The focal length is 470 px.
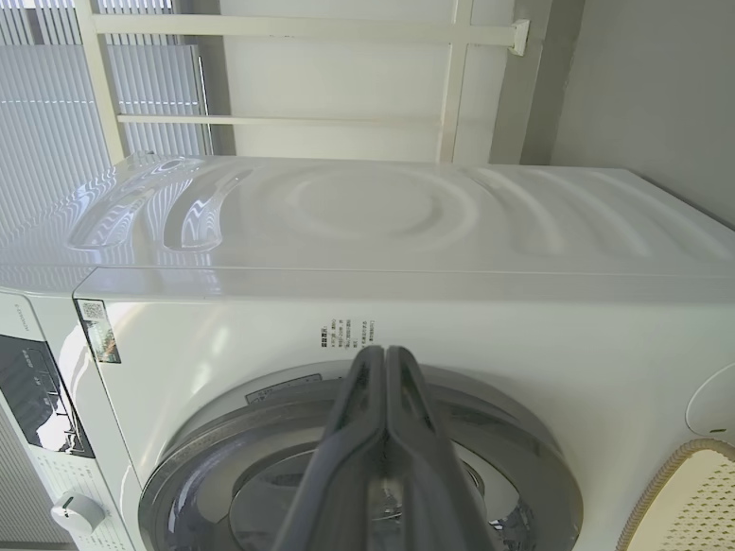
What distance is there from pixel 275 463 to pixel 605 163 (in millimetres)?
719

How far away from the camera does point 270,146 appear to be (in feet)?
3.530

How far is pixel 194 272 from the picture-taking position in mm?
402

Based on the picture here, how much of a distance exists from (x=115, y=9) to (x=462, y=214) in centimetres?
88.2

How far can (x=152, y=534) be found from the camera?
0.440m

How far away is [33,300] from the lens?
36.9cm

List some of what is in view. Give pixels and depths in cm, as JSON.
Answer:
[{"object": "machine", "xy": [523, 322], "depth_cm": 38.3}]

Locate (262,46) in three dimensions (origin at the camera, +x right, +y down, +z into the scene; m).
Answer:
(-0.225, -0.490, 0.984)

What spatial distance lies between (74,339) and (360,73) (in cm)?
83.3

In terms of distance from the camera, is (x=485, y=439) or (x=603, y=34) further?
(x=603, y=34)

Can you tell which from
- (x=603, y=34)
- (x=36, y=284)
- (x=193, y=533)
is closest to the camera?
(x=36, y=284)

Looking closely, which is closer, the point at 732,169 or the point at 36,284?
the point at 36,284

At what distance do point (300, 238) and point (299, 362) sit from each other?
128mm

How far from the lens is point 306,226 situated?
485 millimetres

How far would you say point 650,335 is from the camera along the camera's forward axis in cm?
39.2

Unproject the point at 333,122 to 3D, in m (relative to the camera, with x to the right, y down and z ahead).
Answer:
(-0.076, -0.343, 1.030)

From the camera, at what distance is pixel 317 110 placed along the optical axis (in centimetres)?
104.3

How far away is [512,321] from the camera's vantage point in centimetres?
38.3
